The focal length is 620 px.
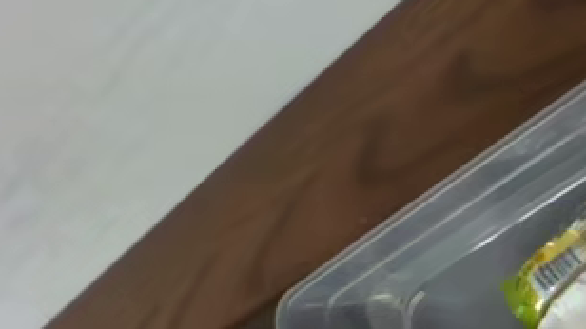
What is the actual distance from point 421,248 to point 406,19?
0.553 ft

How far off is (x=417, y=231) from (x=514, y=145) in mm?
72

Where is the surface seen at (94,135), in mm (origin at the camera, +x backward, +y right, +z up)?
(-457, -135, 20)

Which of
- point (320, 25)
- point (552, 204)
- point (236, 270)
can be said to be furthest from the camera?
point (236, 270)

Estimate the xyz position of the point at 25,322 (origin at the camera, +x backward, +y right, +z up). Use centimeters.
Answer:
(-67.1, -26.6, -16.1)

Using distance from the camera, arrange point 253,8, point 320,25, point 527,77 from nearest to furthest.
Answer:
point 527,77
point 253,8
point 320,25

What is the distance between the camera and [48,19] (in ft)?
1.18

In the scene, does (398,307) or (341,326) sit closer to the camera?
(341,326)

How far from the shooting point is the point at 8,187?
474 millimetres

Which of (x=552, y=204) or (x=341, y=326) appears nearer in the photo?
(x=552, y=204)

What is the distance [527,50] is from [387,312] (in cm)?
19.3

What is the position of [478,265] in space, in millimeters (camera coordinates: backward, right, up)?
(-368, 115, -62)

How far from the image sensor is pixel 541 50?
1.182 feet

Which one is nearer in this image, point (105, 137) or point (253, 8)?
point (253, 8)

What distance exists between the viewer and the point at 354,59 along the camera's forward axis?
461 millimetres

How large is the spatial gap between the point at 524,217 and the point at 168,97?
0.834ft

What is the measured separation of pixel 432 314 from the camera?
386 millimetres

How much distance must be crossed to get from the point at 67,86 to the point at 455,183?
24.9 cm

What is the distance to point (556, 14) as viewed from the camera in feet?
1.17

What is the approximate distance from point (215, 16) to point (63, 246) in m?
0.28

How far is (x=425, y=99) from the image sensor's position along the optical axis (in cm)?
41.3

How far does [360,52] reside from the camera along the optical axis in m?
0.46

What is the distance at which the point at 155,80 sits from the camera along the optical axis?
1.406 ft
